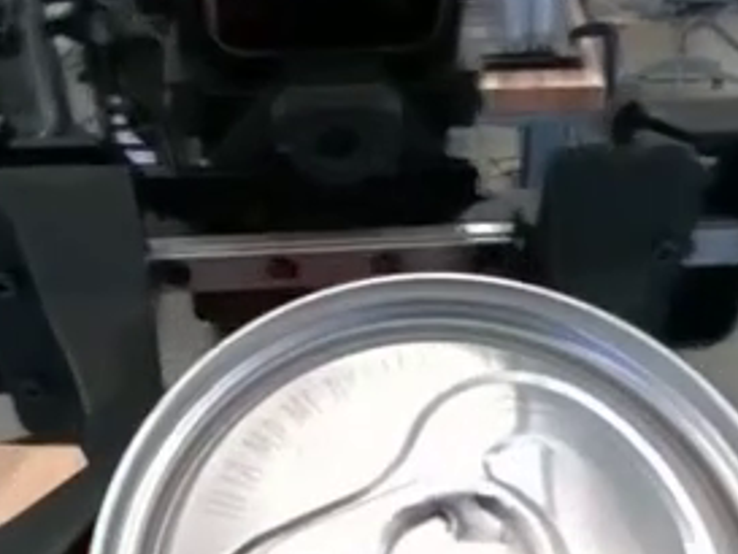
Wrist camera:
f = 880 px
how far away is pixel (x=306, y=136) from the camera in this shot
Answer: ~6.7 inches
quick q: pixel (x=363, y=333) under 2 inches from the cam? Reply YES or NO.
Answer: NO
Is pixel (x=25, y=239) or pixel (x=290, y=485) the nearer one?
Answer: pixel (x=290, y=485)
